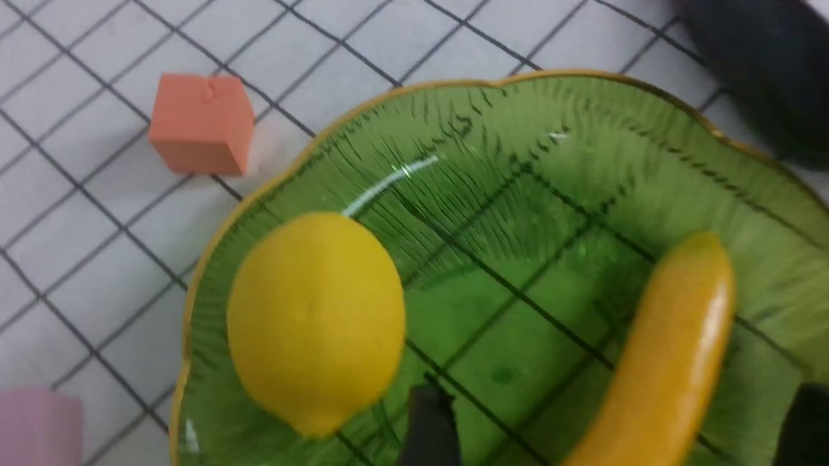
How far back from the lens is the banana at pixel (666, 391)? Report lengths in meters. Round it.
0.23 m.
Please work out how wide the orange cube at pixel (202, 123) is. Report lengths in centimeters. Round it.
5 cm.
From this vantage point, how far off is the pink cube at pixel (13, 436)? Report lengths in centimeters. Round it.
25 cm.
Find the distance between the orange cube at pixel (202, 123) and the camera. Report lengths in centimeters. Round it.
29 cm.
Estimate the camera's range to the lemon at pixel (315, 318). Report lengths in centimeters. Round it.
23 cm.
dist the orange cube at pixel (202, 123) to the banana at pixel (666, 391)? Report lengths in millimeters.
210 mm.
